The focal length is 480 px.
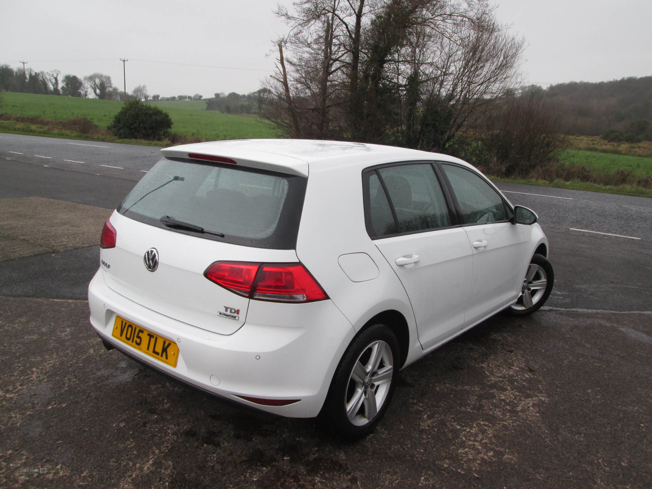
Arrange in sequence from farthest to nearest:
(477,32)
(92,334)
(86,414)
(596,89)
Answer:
(596,89) → (477,32) → (92,334) → (86,414)

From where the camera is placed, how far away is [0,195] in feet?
30.3

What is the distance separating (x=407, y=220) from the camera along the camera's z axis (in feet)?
9.61

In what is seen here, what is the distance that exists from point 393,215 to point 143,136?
31073 millimetres

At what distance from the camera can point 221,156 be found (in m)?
2.57

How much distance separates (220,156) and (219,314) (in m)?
0.87

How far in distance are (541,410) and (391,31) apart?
67.6ft

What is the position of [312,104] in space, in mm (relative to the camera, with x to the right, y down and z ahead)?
(-608, -6494, 22172)

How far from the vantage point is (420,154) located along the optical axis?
3.33 m

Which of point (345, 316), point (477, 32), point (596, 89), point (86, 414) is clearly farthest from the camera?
point (596, 89)

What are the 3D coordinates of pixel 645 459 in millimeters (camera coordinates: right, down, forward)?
(1759, 1184, 2631)

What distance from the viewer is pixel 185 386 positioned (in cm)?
238

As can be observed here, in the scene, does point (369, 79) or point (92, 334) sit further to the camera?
point (369, 79)

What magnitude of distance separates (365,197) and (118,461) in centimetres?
186

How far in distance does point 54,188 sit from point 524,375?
34.2 ft

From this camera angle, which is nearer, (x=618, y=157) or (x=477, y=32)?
(x=477, y=32)

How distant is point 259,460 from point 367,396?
661mm

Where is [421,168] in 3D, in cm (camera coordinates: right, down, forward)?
(66, -52, 328)

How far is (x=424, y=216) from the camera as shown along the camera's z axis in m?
3.10

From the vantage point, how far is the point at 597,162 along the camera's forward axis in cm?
3209

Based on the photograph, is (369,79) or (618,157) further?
(618,157)

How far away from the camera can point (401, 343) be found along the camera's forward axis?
2895mm

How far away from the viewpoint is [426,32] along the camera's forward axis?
20.7 meters
